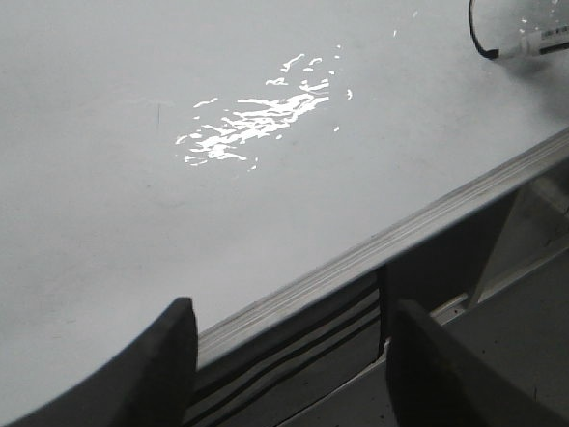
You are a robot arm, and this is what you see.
depth reading for the surface at x=148, y=227: 272 mm
far object the surface at x=50, y=238 vs the surface at x=568, y=371: The surface at x=568, y=371
which nearer the surface at x=204, y=258 or the surface at x=107, y=20: The surface at x=107, y=20
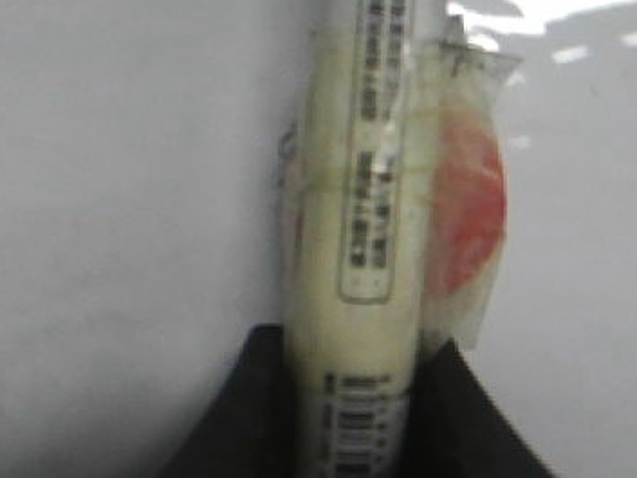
depth reading for the surface at x=253, y=24: 122 mm
far object the surface at x=55, y=76 vs the surface at x=356, y=415: The surface at x=55, y=76
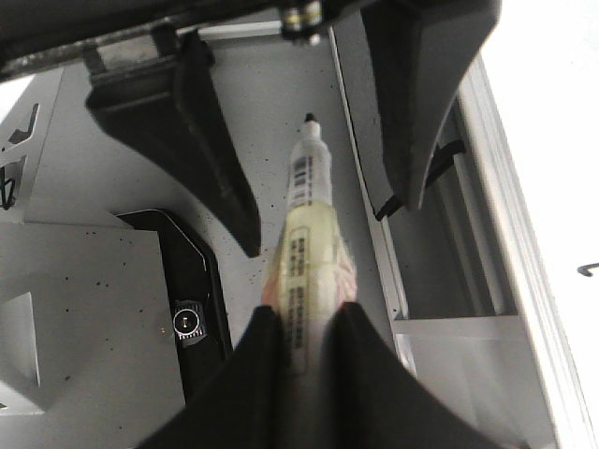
depth reading for the surface at x=70, y=156: 1122 mm
far object the surface at x=124, y=336 vs the surface at x=94, y=79: The surface at x=124, y=336
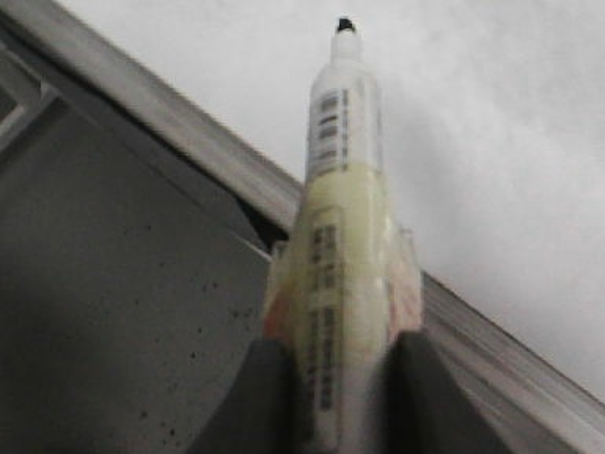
depth reading for the surface at x=113, y=245: 1219 mm
far object the surface at x=57, y=374 vs the surface at x=307, y=435: The surface at x=57, y=374
